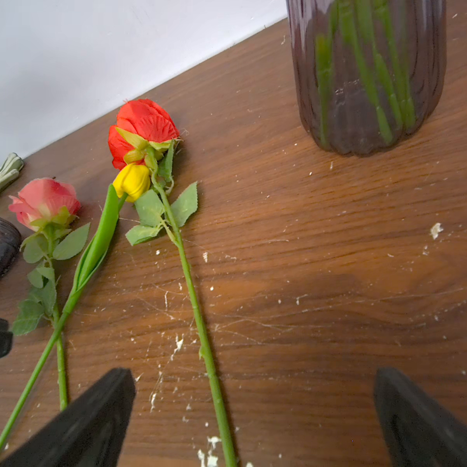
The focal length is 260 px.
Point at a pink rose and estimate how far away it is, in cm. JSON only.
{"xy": [46, 197], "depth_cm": 33.2}
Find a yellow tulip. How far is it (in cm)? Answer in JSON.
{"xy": [132, 179], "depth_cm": 30.1}
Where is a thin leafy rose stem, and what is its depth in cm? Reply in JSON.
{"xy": [226, 435], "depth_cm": 15.3}
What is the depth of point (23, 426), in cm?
22.8
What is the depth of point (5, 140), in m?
0.609
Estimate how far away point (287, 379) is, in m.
0.156
